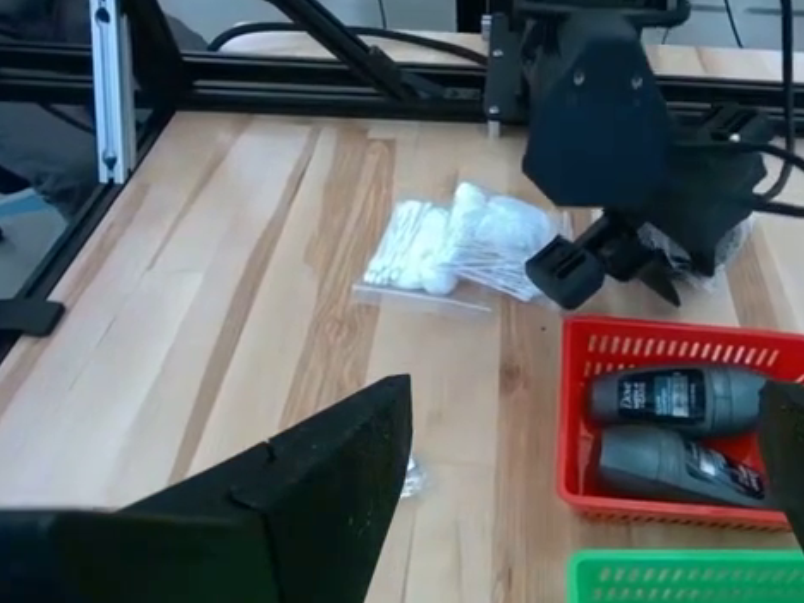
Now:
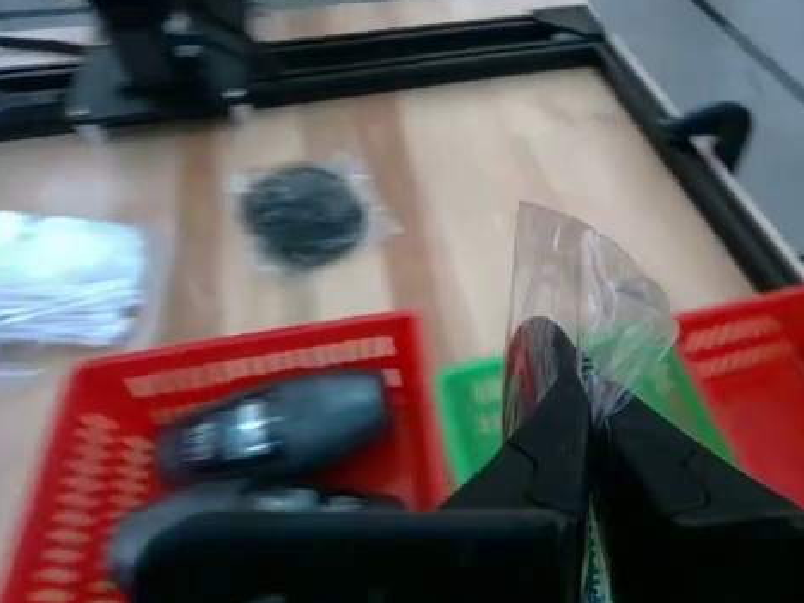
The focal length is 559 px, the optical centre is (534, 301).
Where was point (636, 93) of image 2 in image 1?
out of view
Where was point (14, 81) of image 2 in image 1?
[439, 77]
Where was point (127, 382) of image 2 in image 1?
[591, 337]
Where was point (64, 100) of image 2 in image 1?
[481, 98]
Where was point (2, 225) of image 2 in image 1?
[468, 193]
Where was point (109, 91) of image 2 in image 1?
[509, 97]
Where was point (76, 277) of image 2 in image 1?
[516, 245]
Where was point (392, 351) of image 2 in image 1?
[776, 363]
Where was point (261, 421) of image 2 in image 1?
[686, 391]
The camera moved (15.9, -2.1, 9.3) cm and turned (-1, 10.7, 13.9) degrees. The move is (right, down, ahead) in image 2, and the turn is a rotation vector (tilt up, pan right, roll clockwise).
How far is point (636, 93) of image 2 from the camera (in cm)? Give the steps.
Same point in image 1: out of view, so can't triangulate
Depth by eye ~ 47.2 cm
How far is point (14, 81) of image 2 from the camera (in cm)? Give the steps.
Same point in image 1: (439, 77)
Lens distortion: small
Corrected for the turn = (439, 77) rotated by (1, -10.7, -13.9) degrees = (269, 96)
Disparity in x = 269 - 14 = 255 px
Pixels from centre = 269 - 534 = -265 px
Depth = (focal length * move right - pixels from centre * move ahead) / disparity = (559 * 15.9 - (-265) * 9.3) / 255 = (8888.1 - (-2464.5)) / 255 = 11352.6 / 255 = 44.5 cm
